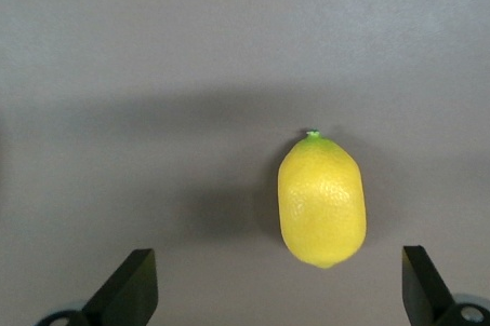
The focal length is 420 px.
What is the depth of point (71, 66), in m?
0.305
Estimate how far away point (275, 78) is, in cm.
30.4
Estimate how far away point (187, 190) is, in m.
0.315
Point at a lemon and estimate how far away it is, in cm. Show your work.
Position in the image: (320, 182)
Endpoints: (316, 130), (326, 268)
Span in pixels = √((326 - 316)² + (268 - 130)²) = 138 px
Real span ≈ 9.0 cm
Distance = focal length × real span / span in pixels = 420 × 9.0 / 138 = 27.4 cm
